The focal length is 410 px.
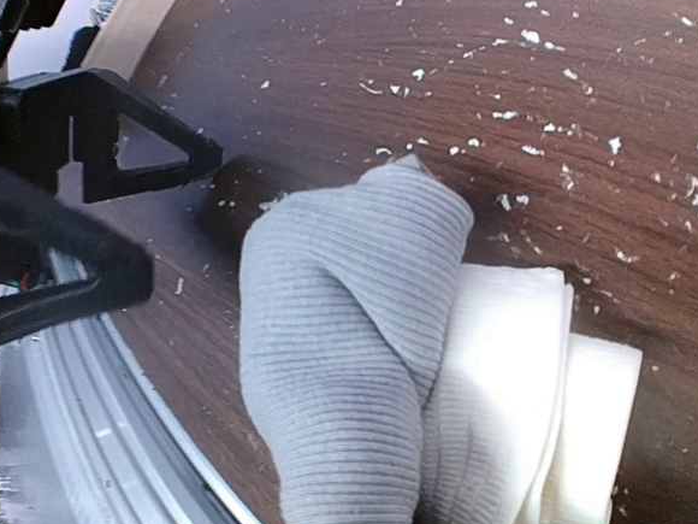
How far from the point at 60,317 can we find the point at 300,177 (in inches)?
3.71

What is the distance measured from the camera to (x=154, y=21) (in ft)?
1.040

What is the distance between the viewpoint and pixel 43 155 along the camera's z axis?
138 mm

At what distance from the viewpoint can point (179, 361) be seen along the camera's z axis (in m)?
0.168

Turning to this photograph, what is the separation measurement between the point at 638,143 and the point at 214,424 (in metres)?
0.169

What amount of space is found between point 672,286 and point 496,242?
4.6 cm

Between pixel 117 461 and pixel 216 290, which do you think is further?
pixel 117 461

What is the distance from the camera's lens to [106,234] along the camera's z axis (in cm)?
8.9

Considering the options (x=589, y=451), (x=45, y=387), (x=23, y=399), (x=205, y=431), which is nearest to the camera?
(x=589, y=451)

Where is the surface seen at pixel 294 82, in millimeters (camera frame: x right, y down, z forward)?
(-24, -77, 164)

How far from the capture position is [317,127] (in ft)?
0.487

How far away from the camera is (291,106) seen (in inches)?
6.34

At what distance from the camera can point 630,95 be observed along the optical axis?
8.4 cm

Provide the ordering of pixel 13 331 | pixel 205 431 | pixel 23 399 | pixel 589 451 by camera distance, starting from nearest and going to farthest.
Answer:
1. pixel 589 451
2. pixel 13 331
3. pixel 205 431
4. pixel 23 399

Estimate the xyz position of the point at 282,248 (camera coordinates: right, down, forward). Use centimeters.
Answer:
(-1.2, -0.2, 7.6)

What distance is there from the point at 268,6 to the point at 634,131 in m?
0.201

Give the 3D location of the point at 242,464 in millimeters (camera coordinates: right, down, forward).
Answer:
(-39, 74, 133)

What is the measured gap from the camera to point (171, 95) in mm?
243

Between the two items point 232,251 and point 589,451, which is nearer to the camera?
point 589,451

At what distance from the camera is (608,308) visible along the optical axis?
80 millimetres

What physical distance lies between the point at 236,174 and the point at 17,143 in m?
0.097

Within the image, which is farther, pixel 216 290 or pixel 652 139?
pixel 216 290

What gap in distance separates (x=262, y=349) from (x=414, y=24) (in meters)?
0.127
